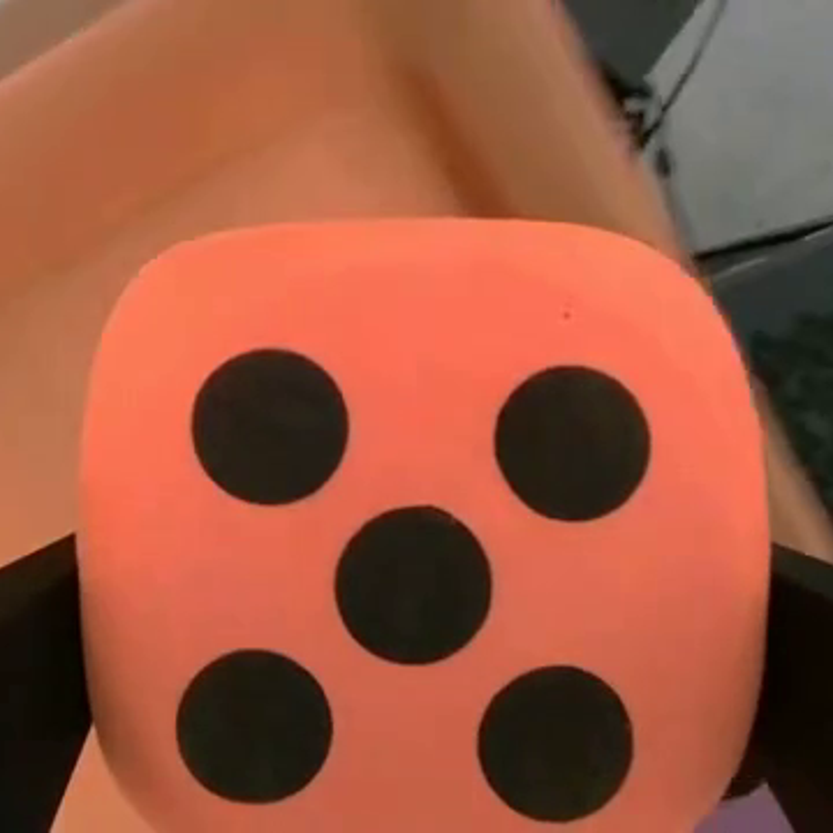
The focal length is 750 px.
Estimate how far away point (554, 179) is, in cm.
13.1
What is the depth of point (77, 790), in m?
0.187
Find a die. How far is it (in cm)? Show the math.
Pixel: (424, 544)
Edge pixels: (77, 526), (767, 526)
Span in the image = 767 - 77 = 690 px
Physical span ≈ 7.3 cm
Depth = focal length · physical span / span in the image = 750 · 7.3 / 690 = 7.9 cm
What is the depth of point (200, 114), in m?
0.151
